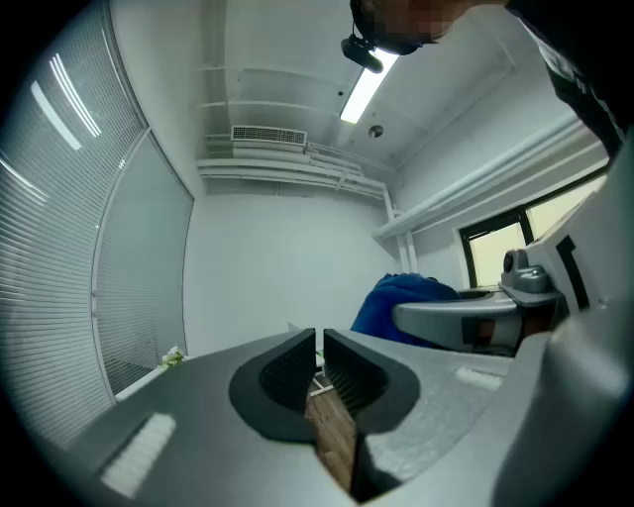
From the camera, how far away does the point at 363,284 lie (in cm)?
211.6

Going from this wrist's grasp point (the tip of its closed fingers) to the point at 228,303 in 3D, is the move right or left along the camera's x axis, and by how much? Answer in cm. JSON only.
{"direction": "left", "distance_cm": 101.8}

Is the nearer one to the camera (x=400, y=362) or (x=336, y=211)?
(x=400, y=362)

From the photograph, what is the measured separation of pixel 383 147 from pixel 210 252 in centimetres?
290.2

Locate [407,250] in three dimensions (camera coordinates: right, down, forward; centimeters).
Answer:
(136.9, -7.1, 210.8)

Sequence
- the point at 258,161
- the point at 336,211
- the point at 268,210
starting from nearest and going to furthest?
the point at 258,161, the point at 268,210, the point at 336,211

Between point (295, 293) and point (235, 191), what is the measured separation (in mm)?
1701

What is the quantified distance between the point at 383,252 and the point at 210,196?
2838 mm

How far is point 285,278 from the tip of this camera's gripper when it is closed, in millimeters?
1759

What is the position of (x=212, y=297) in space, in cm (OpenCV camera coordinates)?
(-118.3, 48.0, 143.1)

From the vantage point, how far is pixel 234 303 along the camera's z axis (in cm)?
150.9

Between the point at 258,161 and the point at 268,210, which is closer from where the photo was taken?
the point at 258,161

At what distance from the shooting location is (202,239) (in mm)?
1579

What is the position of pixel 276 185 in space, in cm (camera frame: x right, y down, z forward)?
(-65.7, -108.7, 218.5)

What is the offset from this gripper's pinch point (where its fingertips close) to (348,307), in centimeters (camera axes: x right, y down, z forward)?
(39.3, 66.7, 184.0)

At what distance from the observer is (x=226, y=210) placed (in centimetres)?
181.0

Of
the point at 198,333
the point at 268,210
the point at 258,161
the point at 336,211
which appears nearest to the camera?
the point at 198,333

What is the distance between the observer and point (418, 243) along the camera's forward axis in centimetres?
201.7

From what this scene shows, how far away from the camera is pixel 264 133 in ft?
4.497

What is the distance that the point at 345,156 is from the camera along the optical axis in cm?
203.2

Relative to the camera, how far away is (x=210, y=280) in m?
1.476

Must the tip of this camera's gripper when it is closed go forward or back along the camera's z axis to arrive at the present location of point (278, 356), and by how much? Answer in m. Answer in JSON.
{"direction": "back", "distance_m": 0.044}

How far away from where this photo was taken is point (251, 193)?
2.008 metres

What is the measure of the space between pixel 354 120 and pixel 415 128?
118.8 centimetres

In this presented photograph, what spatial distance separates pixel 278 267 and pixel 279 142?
1.523 metres

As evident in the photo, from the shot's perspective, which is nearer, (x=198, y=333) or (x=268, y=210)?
(x=198, y=333)

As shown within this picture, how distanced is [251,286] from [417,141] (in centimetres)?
313.9
